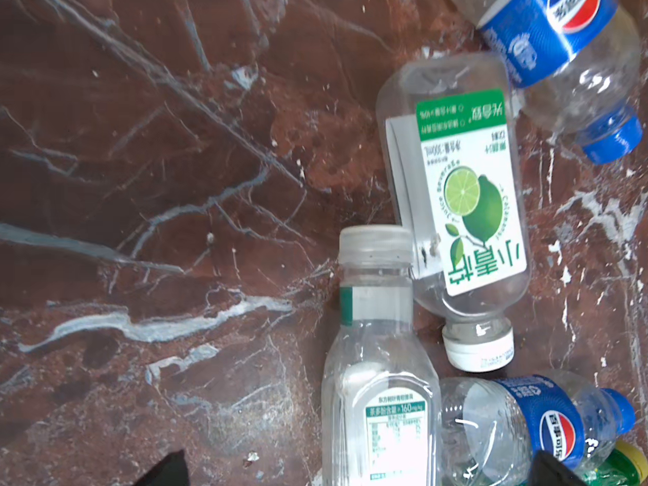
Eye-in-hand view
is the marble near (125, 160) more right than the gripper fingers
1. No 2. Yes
1
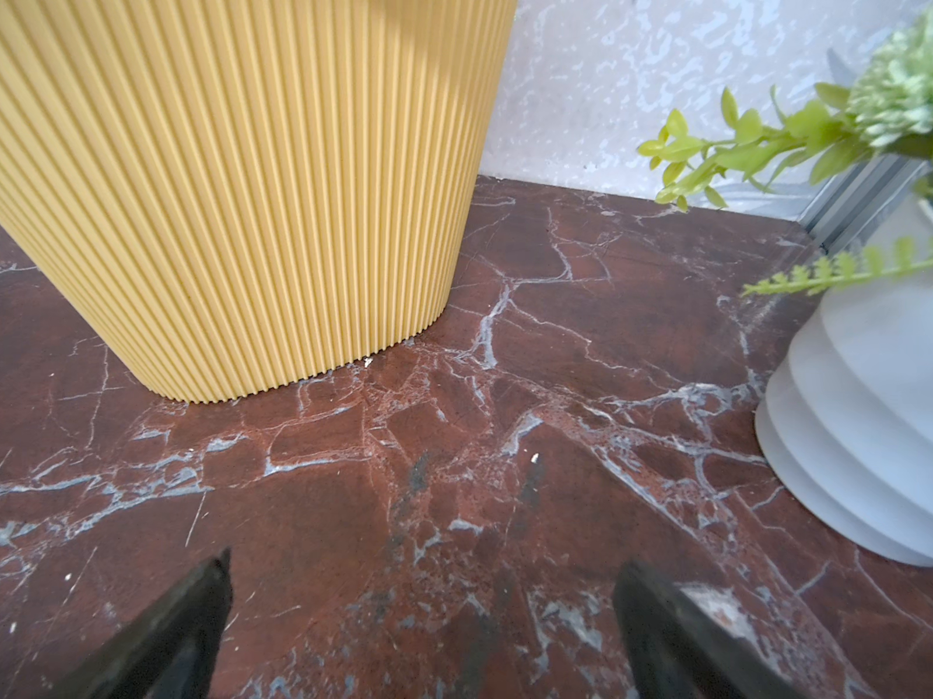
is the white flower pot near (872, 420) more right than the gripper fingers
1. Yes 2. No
1
